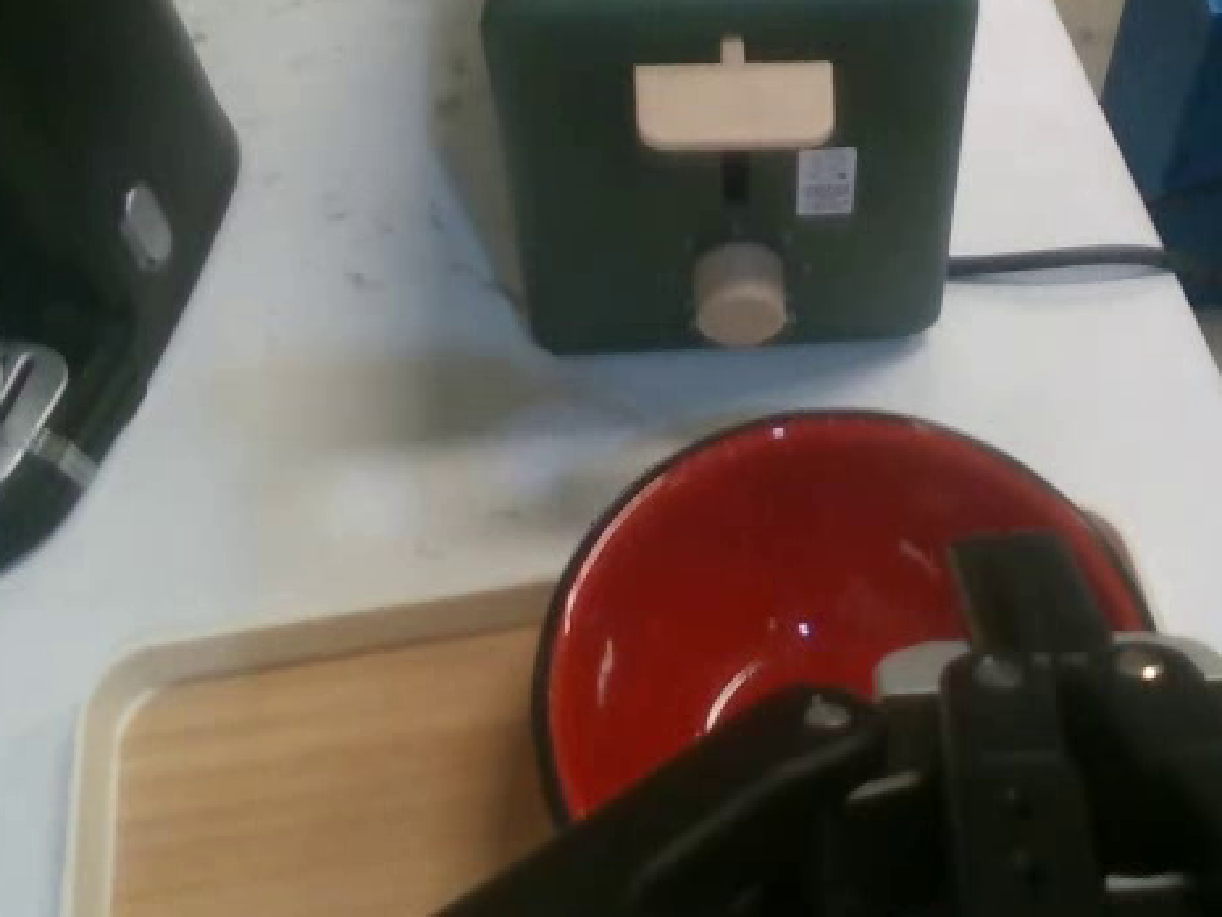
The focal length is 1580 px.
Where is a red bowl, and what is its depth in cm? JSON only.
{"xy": [773, 581], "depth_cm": 44.5}
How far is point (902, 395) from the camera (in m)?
0.513
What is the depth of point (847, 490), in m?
0.438
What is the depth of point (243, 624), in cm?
45.2
